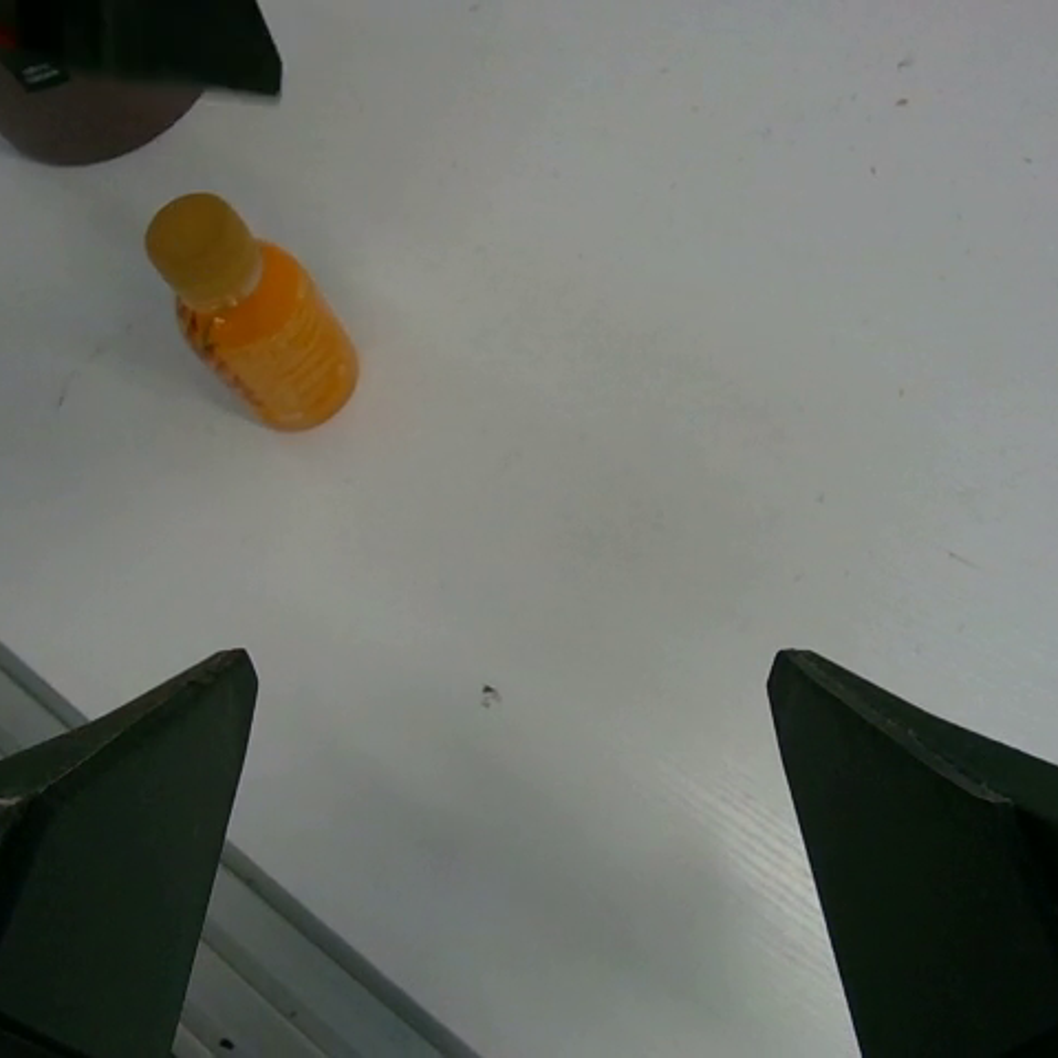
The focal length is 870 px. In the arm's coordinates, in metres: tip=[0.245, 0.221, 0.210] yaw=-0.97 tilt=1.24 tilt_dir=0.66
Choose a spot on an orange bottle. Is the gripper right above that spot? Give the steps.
Orange bottle: at (252, 314)
Where the gripper would land: (614, 800)
Gap right in the picture ~ -0.135 m
Gap up in the picture ~ 0.193 m
Picture right, in the arm's axes = (cos(yaw), sin(yaw)) = (cos(-0.97), sin(-0.97)) = (0.565, -0.825)
Picture up, in the arm's axes = (-sin(yaw), cos(yaw)) = (0.825, 0.565)
Move = gap right * picture right + gap up * picture up = -0.135 * (0.565, -0.825) + 0.193 * (0.825, 0.565) = (0.083, 0.220) m
Goal = tip + move = (0.245, 0.221) + (0.083, 0.220) = (0.328, 0.441) m
Length of the move = sqrt(0.083**2 + 0.220**2) = 0.235 m
Lined up (within 0.02 m)? 0.235 >= 0.02, so no
